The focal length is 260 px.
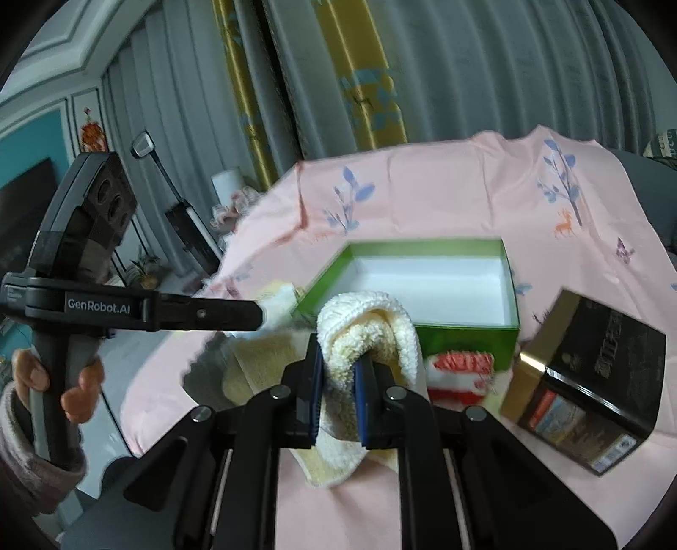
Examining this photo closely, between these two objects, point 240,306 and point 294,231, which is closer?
point 240,306

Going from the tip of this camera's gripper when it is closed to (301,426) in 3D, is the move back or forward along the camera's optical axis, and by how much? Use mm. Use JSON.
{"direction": "back", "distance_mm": 68}

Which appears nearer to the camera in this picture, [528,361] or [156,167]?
[528,361]

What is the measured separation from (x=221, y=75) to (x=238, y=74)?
21.0 cm

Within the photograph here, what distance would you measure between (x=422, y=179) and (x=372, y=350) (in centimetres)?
58.4

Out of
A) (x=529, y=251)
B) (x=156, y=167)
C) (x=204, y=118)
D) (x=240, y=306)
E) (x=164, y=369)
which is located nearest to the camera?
(x=240, y=306)

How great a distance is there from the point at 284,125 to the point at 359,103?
395 mm

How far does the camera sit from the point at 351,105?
93.0 centimetres

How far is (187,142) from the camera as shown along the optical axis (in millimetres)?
1296

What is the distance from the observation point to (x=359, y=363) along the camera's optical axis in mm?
92

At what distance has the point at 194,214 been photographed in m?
1.27

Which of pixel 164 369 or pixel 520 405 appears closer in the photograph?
pixel 520 405

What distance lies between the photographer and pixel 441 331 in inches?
9.16

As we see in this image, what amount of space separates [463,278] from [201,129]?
1590 mm

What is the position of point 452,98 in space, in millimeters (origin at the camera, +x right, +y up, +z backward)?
(435, 690, -760)

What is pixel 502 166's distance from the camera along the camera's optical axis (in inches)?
19.11

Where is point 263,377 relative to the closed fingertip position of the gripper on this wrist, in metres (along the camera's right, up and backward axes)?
(-0.049, -0.026, -0.020)

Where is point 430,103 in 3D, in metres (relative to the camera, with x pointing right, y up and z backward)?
(0.349, 0.669, -0.795)

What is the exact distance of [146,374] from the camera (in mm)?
349

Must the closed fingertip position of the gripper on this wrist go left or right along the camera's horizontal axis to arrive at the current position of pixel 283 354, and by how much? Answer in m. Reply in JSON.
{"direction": "left", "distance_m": 0.037}

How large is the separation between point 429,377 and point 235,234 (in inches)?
28.45

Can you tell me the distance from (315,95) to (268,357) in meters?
1.16

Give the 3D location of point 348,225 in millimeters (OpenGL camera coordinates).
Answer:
(24, 138, -695)

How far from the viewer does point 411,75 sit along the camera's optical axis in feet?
2.50

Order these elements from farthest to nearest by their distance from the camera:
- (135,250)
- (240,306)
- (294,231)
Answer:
(135,250), (294,231), (240,306)

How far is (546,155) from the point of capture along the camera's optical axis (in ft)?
1.37

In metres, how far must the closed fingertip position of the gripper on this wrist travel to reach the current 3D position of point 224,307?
0.07
